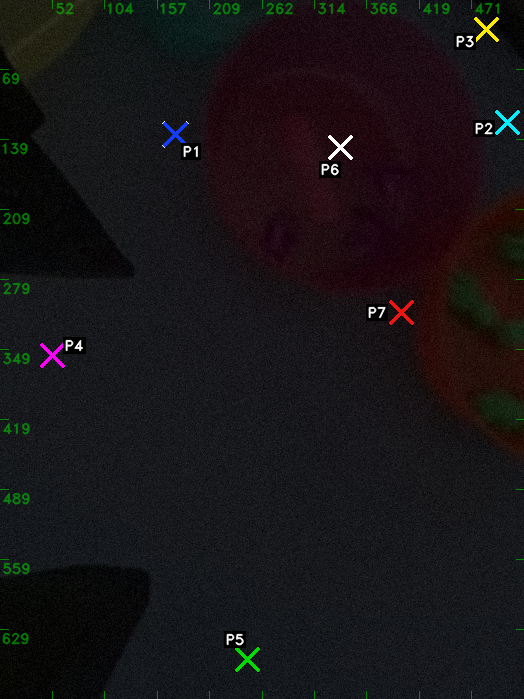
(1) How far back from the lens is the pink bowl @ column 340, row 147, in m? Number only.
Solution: 0.370
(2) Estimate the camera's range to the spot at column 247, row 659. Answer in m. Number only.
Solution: 0.354
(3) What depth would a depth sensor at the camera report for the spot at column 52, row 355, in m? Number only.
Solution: 0.335
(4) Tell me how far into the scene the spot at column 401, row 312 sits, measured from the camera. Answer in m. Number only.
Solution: 0.378
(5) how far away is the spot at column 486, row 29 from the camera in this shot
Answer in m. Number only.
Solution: 0.395
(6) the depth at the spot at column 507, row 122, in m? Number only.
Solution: 0.397
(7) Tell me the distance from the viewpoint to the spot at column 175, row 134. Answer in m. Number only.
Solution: 0.352
